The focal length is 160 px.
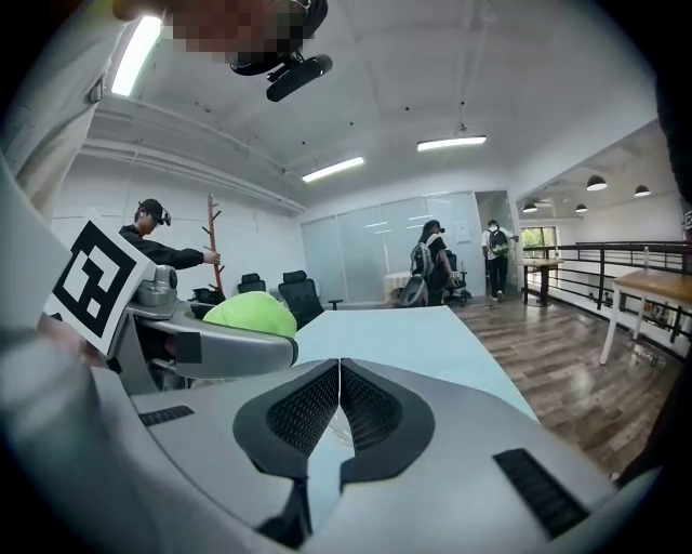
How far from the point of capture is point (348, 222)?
3751mm

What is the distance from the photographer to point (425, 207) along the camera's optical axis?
3182mm

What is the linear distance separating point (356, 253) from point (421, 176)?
2.297 meters

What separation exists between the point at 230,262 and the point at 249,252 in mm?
429

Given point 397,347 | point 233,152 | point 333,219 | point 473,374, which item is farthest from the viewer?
point 333,219

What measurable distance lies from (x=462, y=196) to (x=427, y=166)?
3.323 feet

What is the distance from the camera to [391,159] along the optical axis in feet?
10.580

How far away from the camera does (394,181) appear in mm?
3308

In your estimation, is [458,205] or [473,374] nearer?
[473,374]

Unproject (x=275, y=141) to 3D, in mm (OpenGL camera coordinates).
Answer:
(-1338, 2575, -2455)

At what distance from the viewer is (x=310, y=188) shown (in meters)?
3.918

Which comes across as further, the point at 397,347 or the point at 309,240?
the point at 309,240

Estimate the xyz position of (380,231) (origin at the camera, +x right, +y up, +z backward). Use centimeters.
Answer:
(77.8, 101.4, -355.5)

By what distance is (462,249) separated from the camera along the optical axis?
3.023 m

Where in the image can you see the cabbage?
(250, 315)

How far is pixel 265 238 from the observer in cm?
319.6

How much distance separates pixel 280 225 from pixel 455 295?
409.9 centimetres

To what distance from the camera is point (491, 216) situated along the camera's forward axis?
10.098ft
